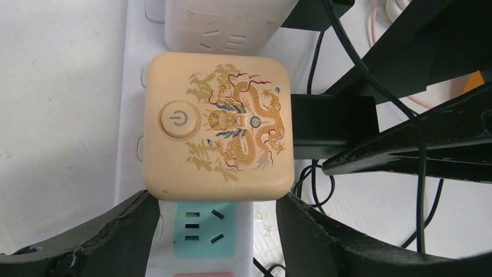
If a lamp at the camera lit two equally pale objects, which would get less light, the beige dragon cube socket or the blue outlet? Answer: the blue outlet
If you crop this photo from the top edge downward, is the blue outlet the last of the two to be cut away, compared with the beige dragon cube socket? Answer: yes
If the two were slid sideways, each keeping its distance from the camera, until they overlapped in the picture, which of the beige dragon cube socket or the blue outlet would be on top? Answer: the beige dragon cube socket
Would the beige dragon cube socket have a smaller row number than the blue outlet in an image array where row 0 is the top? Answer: yes
